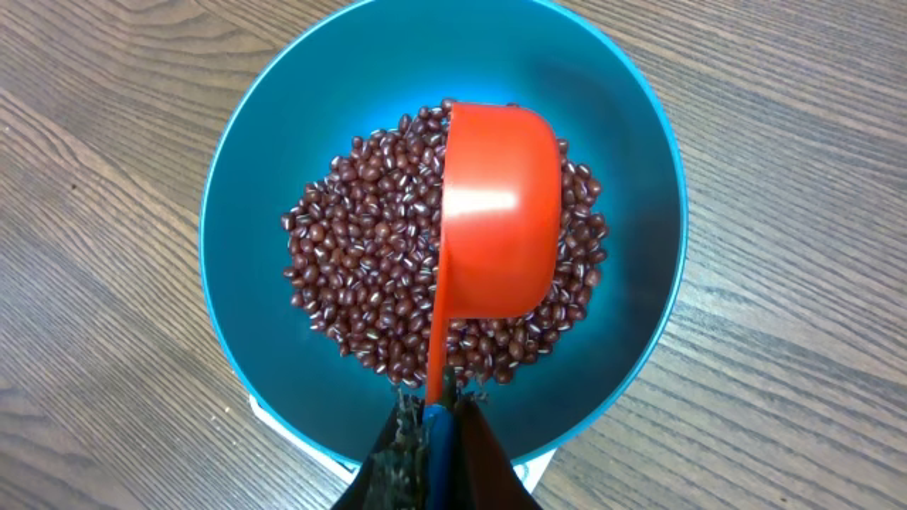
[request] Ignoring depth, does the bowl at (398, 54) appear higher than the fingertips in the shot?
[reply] yes
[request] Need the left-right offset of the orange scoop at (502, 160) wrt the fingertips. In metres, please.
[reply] right 0.013 meters
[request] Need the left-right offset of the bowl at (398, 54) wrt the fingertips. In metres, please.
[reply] left 0.022 meters
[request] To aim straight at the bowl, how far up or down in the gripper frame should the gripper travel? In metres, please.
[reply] up 0.067 meters
